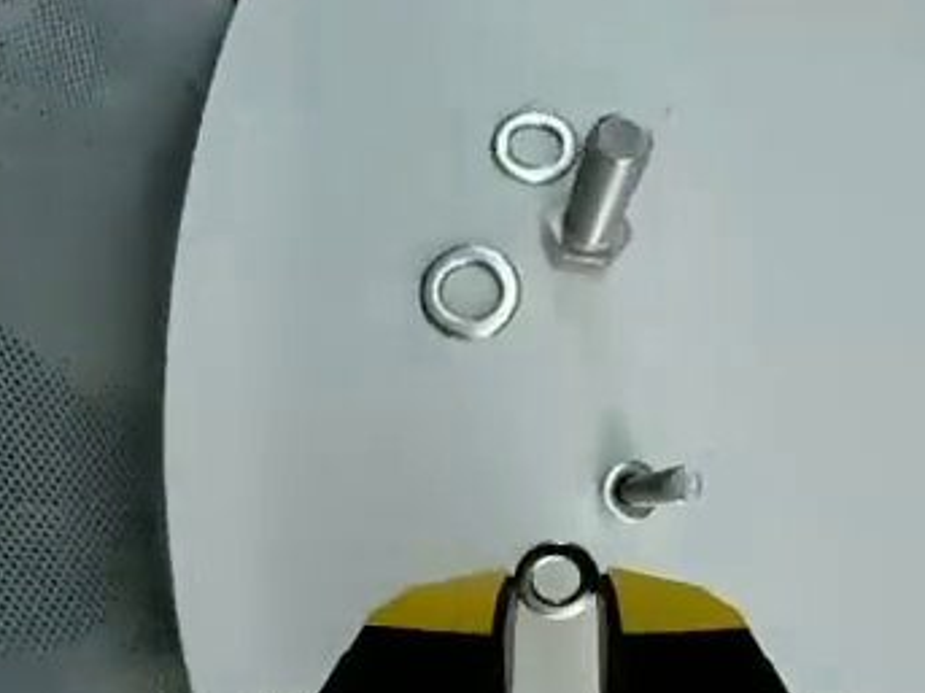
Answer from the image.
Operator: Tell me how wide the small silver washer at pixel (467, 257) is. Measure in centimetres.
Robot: 4 centimetres
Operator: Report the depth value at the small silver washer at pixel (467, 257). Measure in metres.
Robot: 0.21 metres
